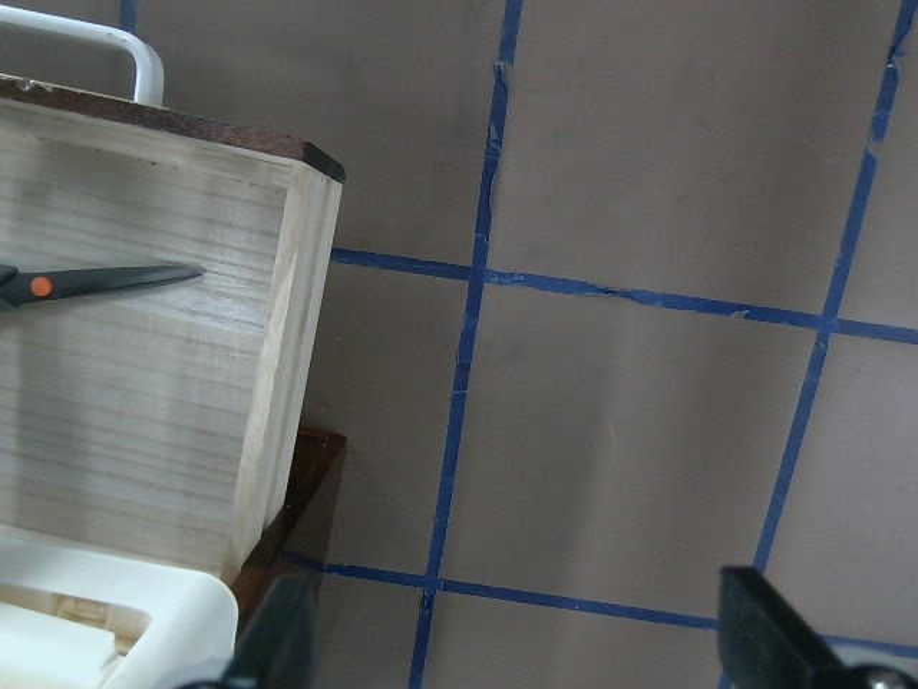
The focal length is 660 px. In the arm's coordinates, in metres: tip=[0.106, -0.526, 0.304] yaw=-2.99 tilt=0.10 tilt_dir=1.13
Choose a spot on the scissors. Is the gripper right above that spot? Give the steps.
Scissors: pixel (20, 287)
Going straight down, the gripper lands at: (505, 350)
Gap right in the picture ≈ -0.254 m
Gap up in the picture ≈ 0.056 m
Picture right, in the arm's axes = (cos(yaw), sin(yaw)) = (cos(-2.99), sin(-2.99)) = (-0.989, -0.151)
Picture up, in the arm's axes = (-sin(yaw), cos(yaw)) = (0.151, -0.989)
Move = gap right * picture right + gap up * picture up = -0.254 * (-0.989, -0.151) + 0.056 * (0.151, -0.989) = (0.260, -0.017) m
Goal = tip + move = (0.106, -0.526) + (0.260, -0.017) = (0.366, -0.543) m
Distance to move = sqrt(0.260^2 + (-0.017)^2) = 0.261 m
Lined up (within 0.02 m)? 0.261 >= 0.02, so no
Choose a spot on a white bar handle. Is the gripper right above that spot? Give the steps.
White bar handle: pixel (148, 85)
Going straight down, the gripper lands at: (505, 350)
Gap right in the picture ≈ -0.165 m
Gap up in the picture ≈ 0.151 m
Picture right, in the arm's axes = (cos(yaw), sin(yaw)) = (cos(-2.99), sin(-2.99)) = (-0.989, -0.151)
Picture up, in the arm's axes = (-sin(yaw), cos(yaw)) = (0.151, -0.989)
Move = gap right * picture right + gap up * picture up = -0.165 * (-0.989, -0.151) + 0.151 * (0.151, -0.989) = (0.186, -0.124) m
Goal = tip + move = (0.106, -0.526) + (0.186, -0.124) = (0.292, -0.650) m
Distance to move = sqrt(0.186^2 + (-0.124)^2) = 0.224 m
Lined up (within 0.02 m)? 0.224 >= 0.02, so no
